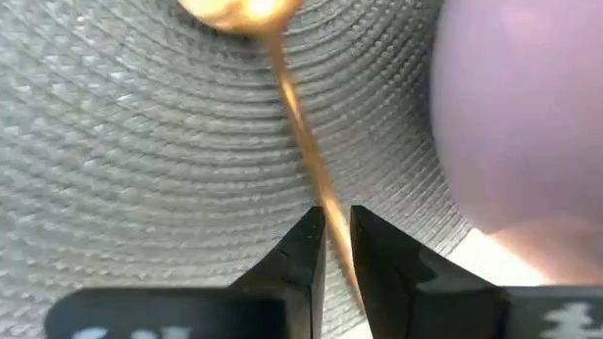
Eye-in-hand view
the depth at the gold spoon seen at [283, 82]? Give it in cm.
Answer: The gold spoon seen at [283, 82] sits about 11.1 centimetres away.
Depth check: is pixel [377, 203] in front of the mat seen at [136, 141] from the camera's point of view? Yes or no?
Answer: no
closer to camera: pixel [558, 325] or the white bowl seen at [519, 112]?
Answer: Should be pixel [558, 325].
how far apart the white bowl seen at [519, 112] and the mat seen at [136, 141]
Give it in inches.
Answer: roughly 4.1 inches
